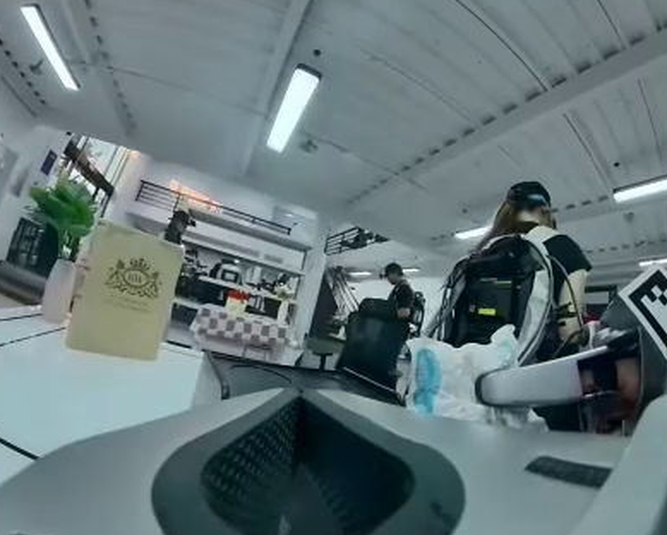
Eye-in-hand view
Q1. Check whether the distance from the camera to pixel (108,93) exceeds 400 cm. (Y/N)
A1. N

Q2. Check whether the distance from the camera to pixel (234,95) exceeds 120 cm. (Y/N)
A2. Y

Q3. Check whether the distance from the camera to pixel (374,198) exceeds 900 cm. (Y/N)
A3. N

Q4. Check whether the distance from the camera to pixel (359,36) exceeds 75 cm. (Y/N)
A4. Y

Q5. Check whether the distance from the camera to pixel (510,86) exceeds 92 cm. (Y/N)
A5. Y

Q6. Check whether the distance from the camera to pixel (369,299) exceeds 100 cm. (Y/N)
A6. Y

